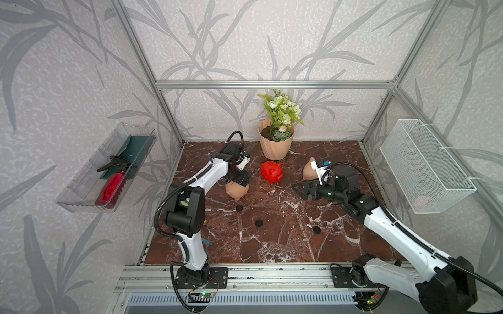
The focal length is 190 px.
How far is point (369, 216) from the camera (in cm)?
53.1
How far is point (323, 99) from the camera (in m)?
1.056
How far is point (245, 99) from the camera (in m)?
1.049
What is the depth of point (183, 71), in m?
0.925
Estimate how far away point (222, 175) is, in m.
0.661
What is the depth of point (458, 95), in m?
0.679
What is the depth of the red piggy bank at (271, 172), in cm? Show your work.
Real size ≈ 11.1 cm
Endpoints: (260, 172), (282, 172)
Size in pixels = 282 − 260 = 22 px
Depth = focal length × real size / size in pixels = 190 × 11.1 / 22 = 95.9 cm
